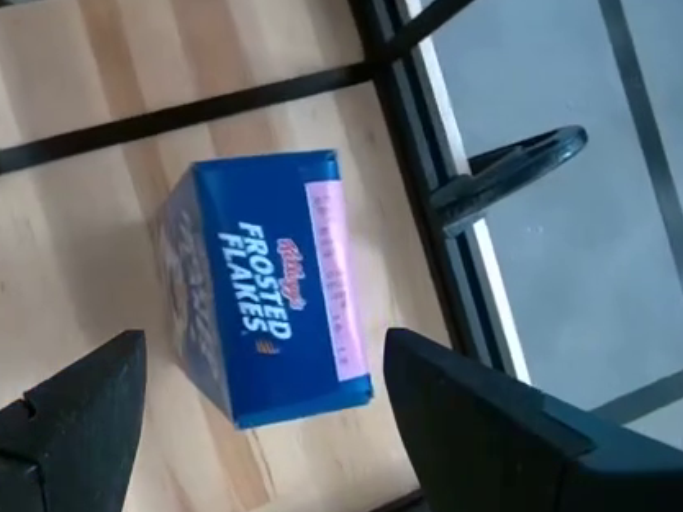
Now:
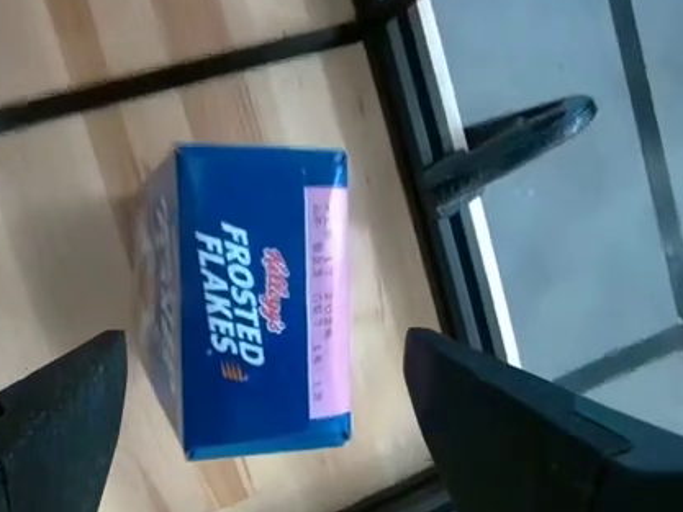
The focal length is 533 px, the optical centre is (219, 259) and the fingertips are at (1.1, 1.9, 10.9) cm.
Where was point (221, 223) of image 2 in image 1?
[239, 223]
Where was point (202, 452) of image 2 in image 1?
[247, 419]
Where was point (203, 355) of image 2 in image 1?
[239, 336]
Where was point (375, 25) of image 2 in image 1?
[383, 65]
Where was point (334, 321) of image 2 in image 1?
[347, 294]
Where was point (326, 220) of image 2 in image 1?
[328, 208]
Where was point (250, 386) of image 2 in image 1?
[282, 357]
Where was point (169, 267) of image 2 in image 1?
[198, 270]
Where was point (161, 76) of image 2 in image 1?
[190, 110]
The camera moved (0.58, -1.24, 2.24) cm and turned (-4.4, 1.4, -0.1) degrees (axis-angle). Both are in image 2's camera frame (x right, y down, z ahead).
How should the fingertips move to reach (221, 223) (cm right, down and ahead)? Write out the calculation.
Same point in image 1: (239, 223)
Lens distortion: small
Corrected for the turn = (239, 223) rotated by (4.4, -1.4, 0.1) degrees = (226, 182)
Parallax in y = 182 - 223 = -41 px
Pixels from centre = 182 - 259 = -77 px
Depth = (focal length · move down - pixels from centre · move ahead) / parallax = (533 · (-1.24) - (-77) · 2.24) / (-41) = (-660.92 - (-172.48)) / (-41) = -488.44 / (-41) = 11.9 cm
Right of the camera = (x - centre x) · depth / focal length = (221 - 219) · 11.9 / 533 = 0.0 cm
Down from the camera = (y - centre y) · depth / focal length = (223 - 259) · 11.9 / 533 = -0.8 cm
Offset = (right, down, depth) - fingertips = (0.0, -0.8, 11.9) - (1.1, 1.9, 10.9) = (-1.1, -2.7, 1.0) cm
Between the fingers? no
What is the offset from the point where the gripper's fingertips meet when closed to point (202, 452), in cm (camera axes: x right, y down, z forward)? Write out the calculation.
Same point in image 1: (247, 419)
Lens distortion: small
Corrected for the turn = (247, 419) rotated by (4.4, -1.4, 0.1) degrees = (233, 375)
Parallax in y = 375 - 452 = -77 px
Pixels from centre = 375 - 259 = 116 px
Depth = (focal length · move down - pixels from centre · move ahead) / parallax = (533 · (-1.24) - 116 · 2.24) / (-77) = (-660.92 - 259.84) / (-77) = -920.76 / (-77) = 12.0 cm
Right of the camera = (x - centre x) · depth / focal length = (202 - 219) · 12.0 / 533 = -0.4 cm
Down from the camera = (y - centre y) · depth / focal length = (452 - 259) · 12.0 / 533 = 4.3 cm
Offset = (right, down, depth) - fingertips = (-0.4, 4.3, 12.0) - (1.1, 1.9, 10.9) = (-1.5, 2.4, 1.1) cm
Between the fingers? no
